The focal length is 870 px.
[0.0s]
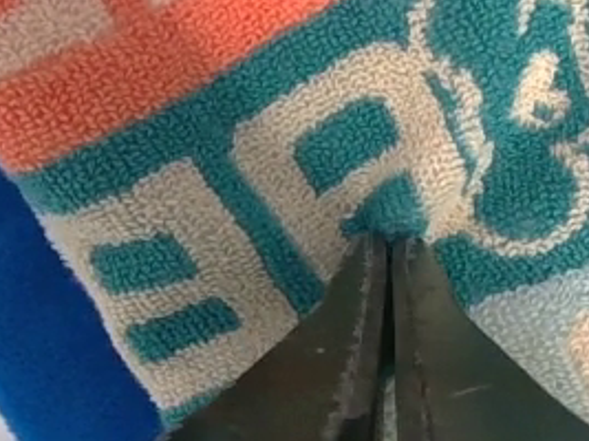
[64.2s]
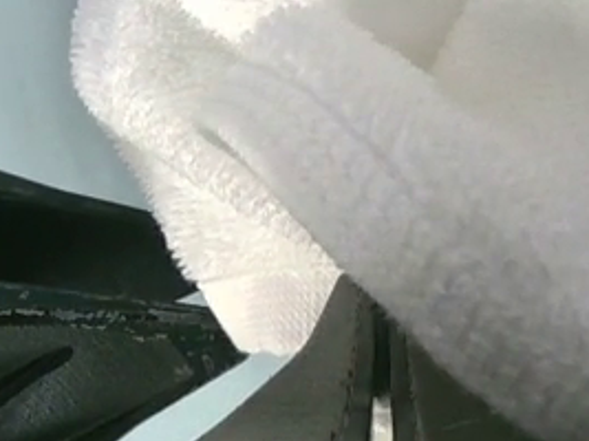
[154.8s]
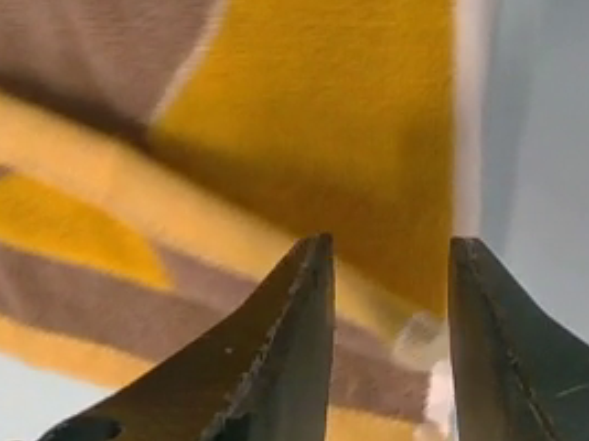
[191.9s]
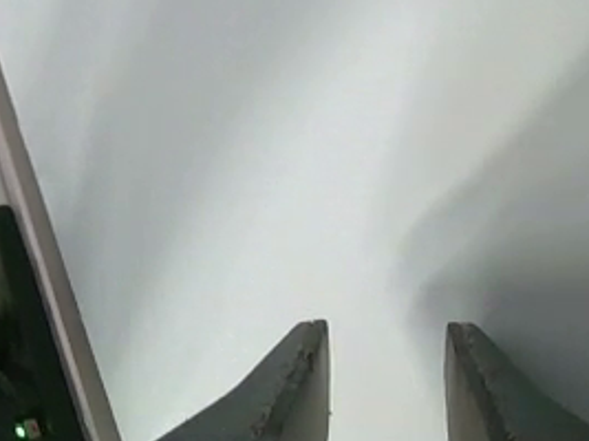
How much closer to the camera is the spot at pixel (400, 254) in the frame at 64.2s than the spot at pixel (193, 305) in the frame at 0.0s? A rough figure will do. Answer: 0.05 m
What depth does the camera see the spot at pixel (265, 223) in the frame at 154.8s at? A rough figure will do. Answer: 0.19 m
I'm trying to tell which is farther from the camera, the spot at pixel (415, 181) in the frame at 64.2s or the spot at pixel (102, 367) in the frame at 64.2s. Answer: the spot at pixel (102, 367) in the frame at 64.2s
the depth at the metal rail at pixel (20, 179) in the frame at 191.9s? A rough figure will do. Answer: 0.33 m
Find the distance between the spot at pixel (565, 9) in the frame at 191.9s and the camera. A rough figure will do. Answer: 0.13 m
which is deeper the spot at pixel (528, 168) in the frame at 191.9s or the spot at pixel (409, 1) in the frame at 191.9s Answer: the spot at pixel (409, 1) in the frame at 191.9s
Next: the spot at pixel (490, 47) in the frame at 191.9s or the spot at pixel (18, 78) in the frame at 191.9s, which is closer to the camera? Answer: the spot at pixel (490, 47) in the frame at 191.9s
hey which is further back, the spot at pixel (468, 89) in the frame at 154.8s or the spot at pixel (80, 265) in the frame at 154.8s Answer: the spot at pixel (80, 265) in the frame at 154.8s
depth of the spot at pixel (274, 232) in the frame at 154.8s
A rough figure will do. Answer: 0.19 m
